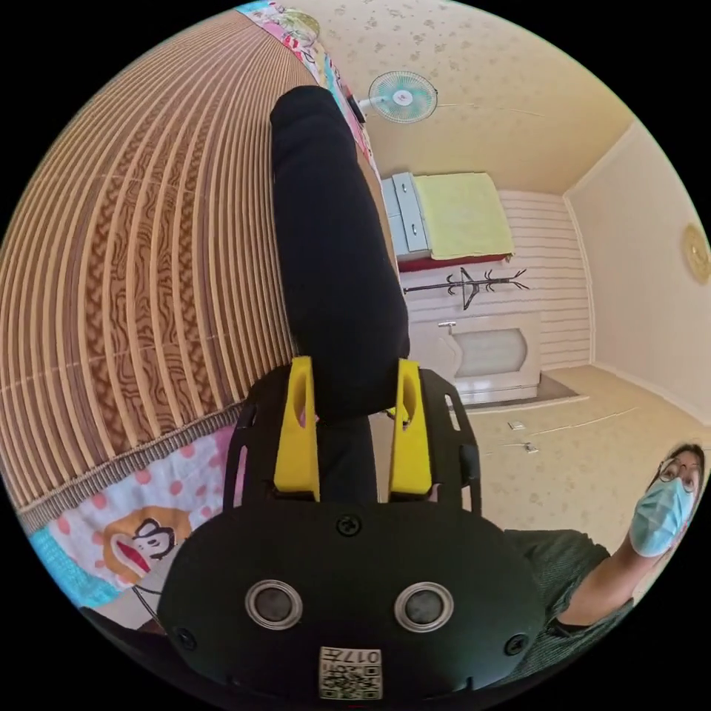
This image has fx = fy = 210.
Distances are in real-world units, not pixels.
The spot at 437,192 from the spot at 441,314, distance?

about 1.58 m

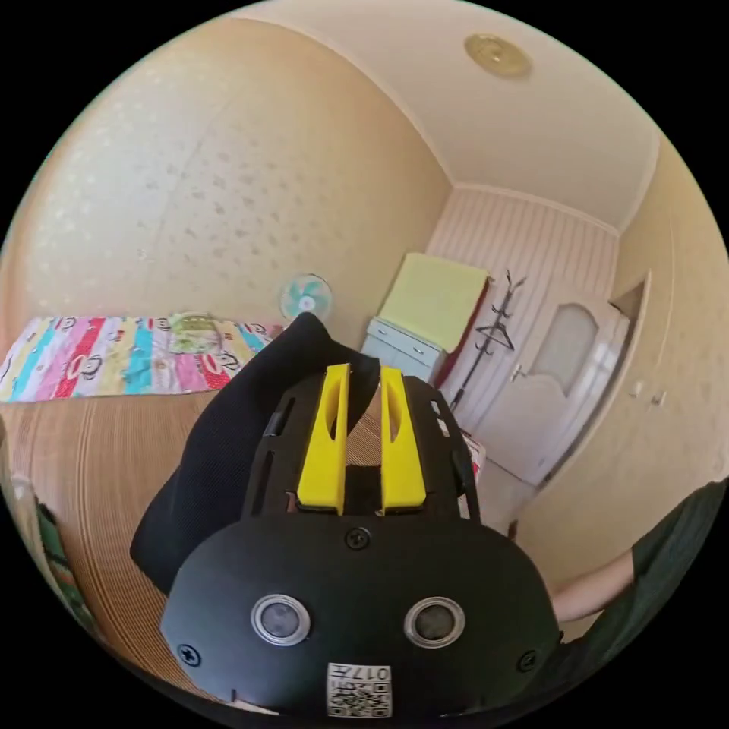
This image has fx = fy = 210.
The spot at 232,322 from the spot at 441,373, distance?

about 2.39 m

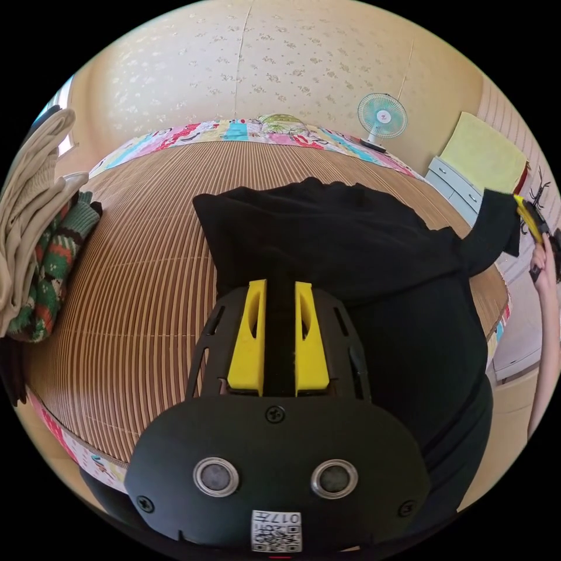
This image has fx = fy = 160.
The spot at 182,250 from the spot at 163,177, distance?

about 0.32 m

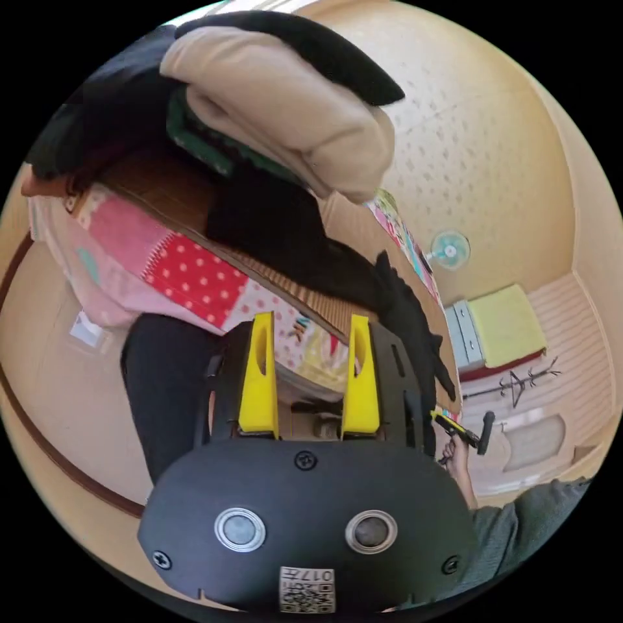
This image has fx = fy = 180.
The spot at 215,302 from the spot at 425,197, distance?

about 2.24 m

